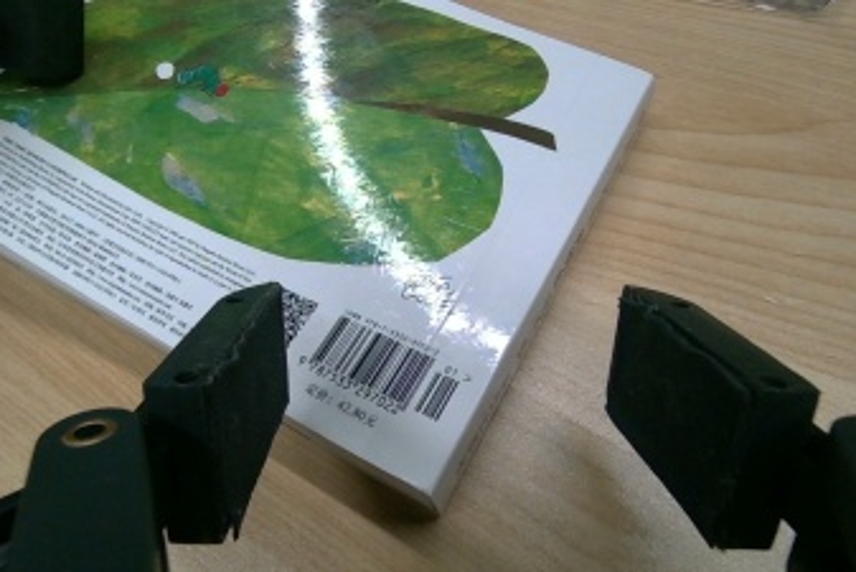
<question>If the items were listed from top to bottom as they appear in the image, would the book come after the QR code?</question>
<answer>no</answer>
<question>Which of the book or the barcode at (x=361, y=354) survives longer if the picture is cropped downward from its top?</question>
<answer>the barcode</answer>
